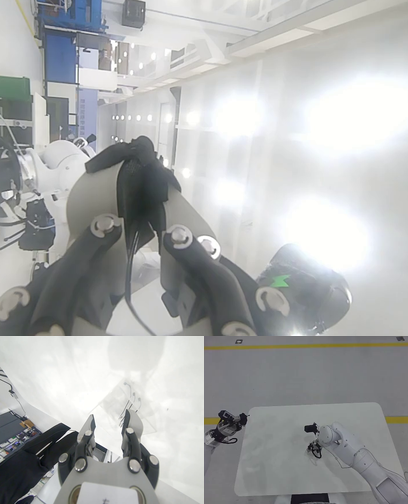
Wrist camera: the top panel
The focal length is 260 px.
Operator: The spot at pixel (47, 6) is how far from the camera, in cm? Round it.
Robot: 549 cm.
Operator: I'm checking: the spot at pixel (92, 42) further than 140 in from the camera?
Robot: Yes.
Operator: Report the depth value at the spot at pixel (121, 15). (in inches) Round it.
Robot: 257 in.
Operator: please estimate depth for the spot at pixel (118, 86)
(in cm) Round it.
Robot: 803 cm.
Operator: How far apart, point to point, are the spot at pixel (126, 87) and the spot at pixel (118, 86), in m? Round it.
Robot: 0.30 m.
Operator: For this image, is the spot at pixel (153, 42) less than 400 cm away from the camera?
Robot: No.
